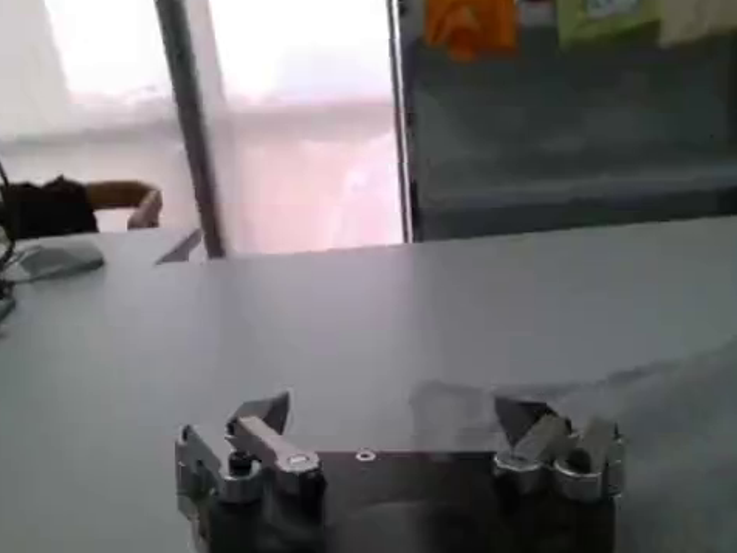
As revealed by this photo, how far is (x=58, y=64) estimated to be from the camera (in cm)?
164.8

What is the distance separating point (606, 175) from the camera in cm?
114.6

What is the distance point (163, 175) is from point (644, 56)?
1524 mm

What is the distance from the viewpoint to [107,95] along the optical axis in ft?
5.505

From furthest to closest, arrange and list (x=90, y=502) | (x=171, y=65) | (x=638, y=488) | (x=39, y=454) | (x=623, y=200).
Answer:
1. (x=171, y=65)
2. (x=623, y=200)
3. (x=39, y=454)
4. (x=90, y=502)
5. (x=638, y=488)

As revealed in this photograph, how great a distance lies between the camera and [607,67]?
137.5cm

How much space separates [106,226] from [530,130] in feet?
4.694

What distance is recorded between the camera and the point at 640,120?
1422 millimetres

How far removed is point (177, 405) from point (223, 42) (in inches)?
60.02

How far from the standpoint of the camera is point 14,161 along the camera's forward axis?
1767 mm

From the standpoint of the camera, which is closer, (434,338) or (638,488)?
(638,488)

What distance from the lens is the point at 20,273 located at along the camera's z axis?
2.150 ft

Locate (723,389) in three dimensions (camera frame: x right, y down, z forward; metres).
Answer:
(0.211, 0.067, 0.303)

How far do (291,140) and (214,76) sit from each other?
31.2cm

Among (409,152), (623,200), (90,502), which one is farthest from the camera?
(623,200)

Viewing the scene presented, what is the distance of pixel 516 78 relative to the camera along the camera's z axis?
1.388m

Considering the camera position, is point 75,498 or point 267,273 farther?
point 267,273

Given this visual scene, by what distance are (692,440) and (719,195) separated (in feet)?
4.861

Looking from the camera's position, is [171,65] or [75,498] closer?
[75,498]

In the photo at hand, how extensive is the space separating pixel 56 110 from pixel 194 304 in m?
1.591

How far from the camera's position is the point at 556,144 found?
1448mm

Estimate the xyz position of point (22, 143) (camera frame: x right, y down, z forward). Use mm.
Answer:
(-1201, -461, 1745)

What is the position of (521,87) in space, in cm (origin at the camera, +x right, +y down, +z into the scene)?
(41.5, -51.5, 139.8)
